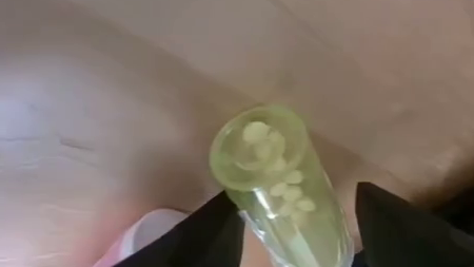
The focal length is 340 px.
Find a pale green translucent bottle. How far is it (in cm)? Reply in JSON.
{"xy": [278, 188], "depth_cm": 8.5}
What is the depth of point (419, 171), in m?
0.127
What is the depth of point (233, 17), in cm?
6.6
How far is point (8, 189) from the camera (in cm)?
8.7
